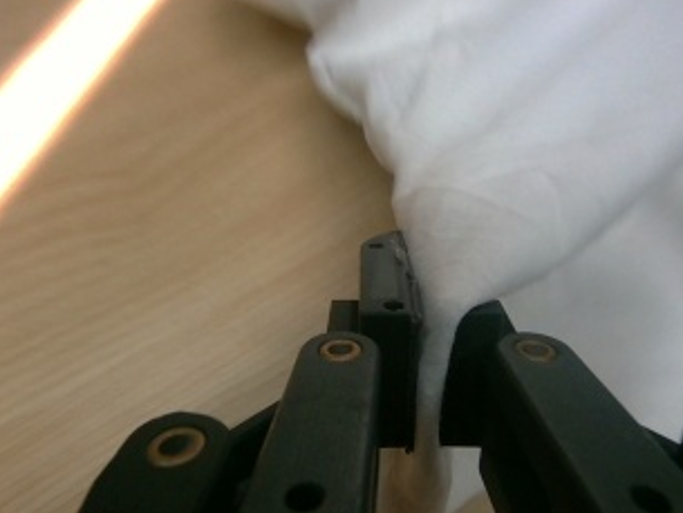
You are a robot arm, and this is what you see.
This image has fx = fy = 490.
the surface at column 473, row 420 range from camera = 3.2 inches
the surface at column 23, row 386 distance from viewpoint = 6.0 inches
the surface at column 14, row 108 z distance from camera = 8.5 inches
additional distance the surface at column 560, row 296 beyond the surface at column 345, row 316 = 2.5 inches
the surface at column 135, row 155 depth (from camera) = 7.7 inches
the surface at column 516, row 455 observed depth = 2.7 inches
